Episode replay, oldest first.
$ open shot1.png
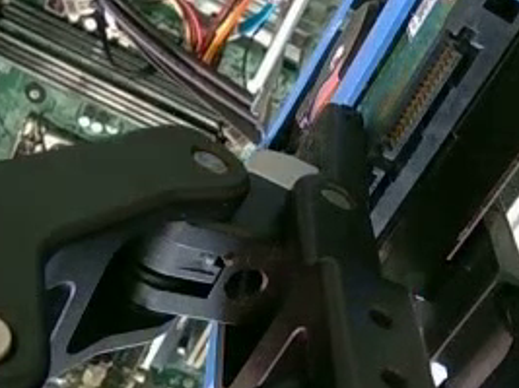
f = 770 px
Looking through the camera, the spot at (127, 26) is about 36.0 centimeters away.
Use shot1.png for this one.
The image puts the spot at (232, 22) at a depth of 36.0 centimeters.
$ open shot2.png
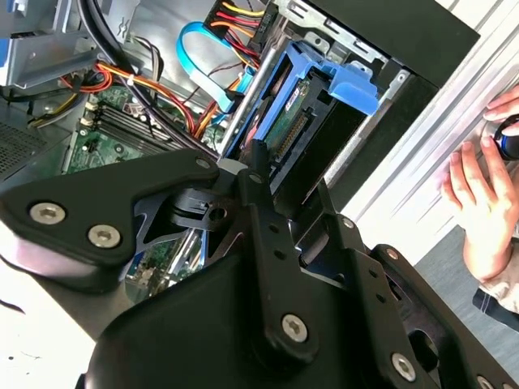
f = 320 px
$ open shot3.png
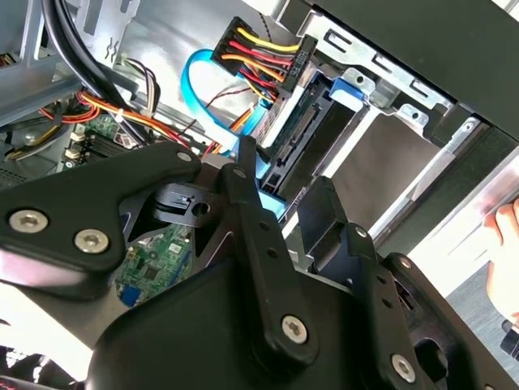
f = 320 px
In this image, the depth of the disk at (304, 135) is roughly 17.6 centimeters.
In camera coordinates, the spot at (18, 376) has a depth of 30.4 centimeters.
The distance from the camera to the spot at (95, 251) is 6.4 centimeters.
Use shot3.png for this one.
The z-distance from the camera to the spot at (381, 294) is 8.8 centimeters.
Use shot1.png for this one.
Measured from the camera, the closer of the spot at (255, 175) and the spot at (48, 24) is the spot at (255, 175).
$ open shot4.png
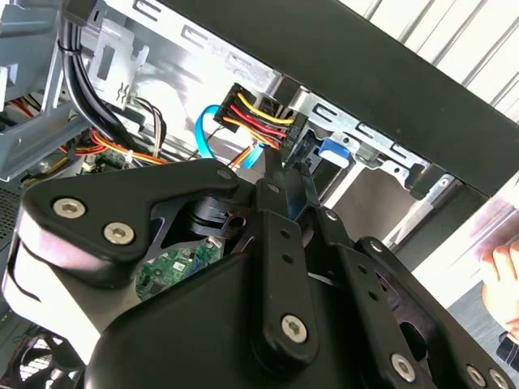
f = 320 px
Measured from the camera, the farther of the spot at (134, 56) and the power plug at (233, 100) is the spot at (134, 56).
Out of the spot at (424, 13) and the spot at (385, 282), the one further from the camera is the spot at (424, 13).
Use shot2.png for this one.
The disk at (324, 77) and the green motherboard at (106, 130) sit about 32.0 centimeters from each other.
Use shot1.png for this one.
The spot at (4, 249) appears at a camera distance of 8.0 centimeters.
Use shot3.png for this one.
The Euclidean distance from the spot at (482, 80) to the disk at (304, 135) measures 8.4 centimeters.
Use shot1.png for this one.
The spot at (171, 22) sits 41.4 centimeters from the camera.
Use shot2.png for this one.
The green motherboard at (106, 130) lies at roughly 37.4 centimeters from the camera.
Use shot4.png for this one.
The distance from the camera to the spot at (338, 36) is 13.5 centimeters.
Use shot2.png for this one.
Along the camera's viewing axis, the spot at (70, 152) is 39.9 centimeters out.
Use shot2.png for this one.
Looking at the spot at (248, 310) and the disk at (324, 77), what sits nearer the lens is the spot at (248, 310).
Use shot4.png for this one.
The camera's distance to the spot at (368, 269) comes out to 9.6 centimeters.
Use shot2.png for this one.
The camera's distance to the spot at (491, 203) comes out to 39.7 centimeters.
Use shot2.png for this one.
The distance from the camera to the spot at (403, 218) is 46.4 centimeters.
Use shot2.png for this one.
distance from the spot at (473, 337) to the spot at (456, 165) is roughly 37.5 centimeters
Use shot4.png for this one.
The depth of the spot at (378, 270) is 11.1 centimeters.
